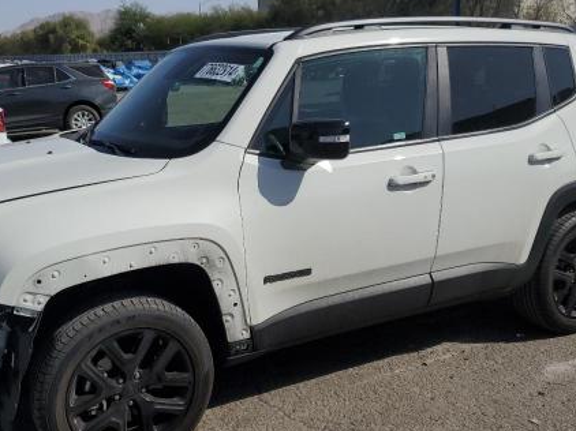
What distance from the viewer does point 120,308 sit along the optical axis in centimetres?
311

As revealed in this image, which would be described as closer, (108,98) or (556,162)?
(556,162)

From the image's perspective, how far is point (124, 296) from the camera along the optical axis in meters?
3.18

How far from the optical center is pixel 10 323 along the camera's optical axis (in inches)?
115

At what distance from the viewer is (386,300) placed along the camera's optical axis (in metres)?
3.89

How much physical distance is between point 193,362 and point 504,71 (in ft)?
7.94

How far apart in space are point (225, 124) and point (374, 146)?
30.8 inches

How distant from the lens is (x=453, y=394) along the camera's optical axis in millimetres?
3983

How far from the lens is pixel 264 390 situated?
4069mm

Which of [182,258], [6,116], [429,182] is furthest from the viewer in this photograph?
[6,116]

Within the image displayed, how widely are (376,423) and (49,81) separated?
1341 cm

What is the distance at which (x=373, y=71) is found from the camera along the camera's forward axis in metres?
3.87

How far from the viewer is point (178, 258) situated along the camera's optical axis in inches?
125

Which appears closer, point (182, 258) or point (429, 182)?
point (182, 258)

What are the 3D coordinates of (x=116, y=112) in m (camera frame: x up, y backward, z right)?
(0.59, -4.29, -0.98)

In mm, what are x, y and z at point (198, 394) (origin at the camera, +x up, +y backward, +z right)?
(-803, -3357, -400)

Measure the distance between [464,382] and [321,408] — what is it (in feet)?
2.76

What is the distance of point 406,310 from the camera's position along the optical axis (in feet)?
13.2

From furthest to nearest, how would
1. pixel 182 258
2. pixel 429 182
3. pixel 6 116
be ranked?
pixel 6 116
pixel 429 182
pixel 182 258

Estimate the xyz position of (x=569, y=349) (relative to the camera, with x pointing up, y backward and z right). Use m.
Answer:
(-0.80, -4.55, 1.67)

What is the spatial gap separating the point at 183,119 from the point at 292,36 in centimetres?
71

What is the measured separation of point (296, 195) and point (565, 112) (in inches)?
77.4

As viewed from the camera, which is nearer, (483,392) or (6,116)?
(483,392)
